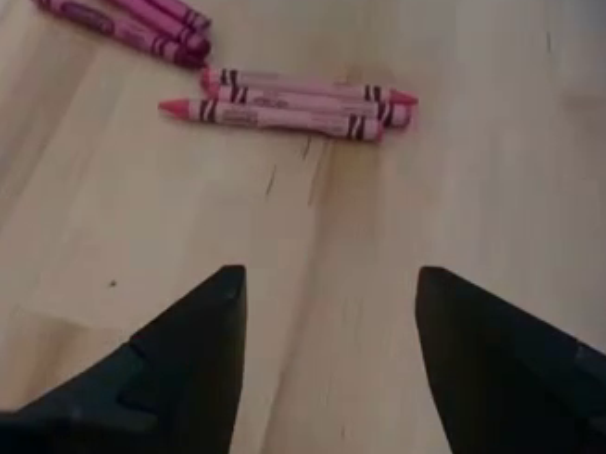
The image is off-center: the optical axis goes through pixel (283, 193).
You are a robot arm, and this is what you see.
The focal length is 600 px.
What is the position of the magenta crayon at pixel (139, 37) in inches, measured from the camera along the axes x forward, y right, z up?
(10.4, -2.4, 2.7)
